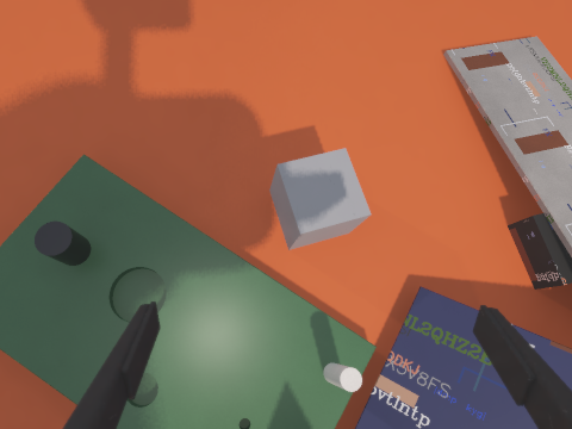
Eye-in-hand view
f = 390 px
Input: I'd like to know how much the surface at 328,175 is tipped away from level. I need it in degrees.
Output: 0°
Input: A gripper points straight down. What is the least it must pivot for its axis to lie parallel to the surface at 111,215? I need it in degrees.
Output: 90°
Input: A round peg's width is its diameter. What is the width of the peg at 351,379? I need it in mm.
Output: 9 millimetres
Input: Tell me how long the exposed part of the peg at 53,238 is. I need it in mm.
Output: 24 millimetres
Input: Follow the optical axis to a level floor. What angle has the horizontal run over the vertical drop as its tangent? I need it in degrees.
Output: 19°
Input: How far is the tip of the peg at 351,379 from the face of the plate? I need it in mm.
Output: 28 millimetres
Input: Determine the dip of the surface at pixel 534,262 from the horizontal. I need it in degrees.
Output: 90°
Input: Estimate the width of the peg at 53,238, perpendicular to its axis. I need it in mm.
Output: 15 millimetres
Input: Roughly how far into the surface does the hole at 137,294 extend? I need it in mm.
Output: 6 millimetres
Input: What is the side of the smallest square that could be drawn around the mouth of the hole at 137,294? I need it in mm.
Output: 25 millimetres
